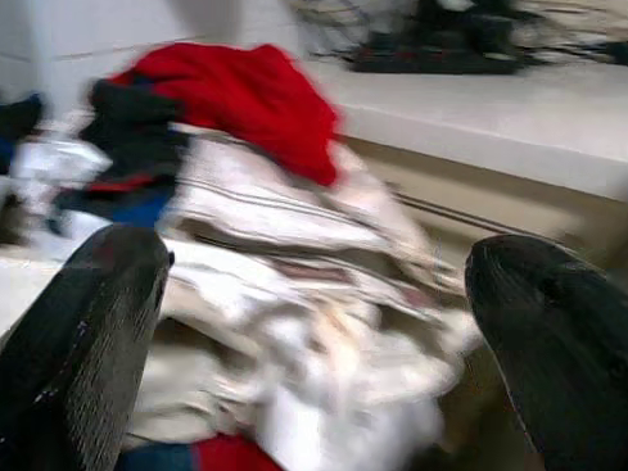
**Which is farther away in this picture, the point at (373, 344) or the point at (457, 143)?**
point at (457, 143)

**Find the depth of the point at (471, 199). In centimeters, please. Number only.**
51.0

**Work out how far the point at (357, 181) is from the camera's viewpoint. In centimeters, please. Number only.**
44.2

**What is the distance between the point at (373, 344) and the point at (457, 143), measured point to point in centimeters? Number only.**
23.6

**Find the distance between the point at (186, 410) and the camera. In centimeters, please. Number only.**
27.0

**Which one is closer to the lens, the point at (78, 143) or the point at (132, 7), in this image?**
point at (78, 143)

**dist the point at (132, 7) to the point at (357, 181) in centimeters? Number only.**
30.4

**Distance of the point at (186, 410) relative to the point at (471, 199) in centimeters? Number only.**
34.7

